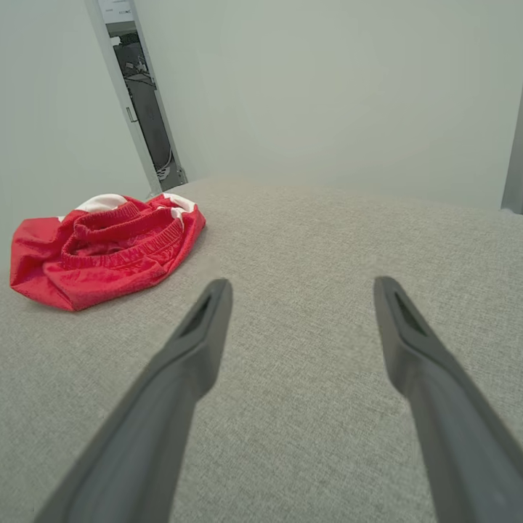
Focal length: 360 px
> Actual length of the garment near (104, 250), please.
0.199 meters
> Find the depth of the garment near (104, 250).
0.374 meters
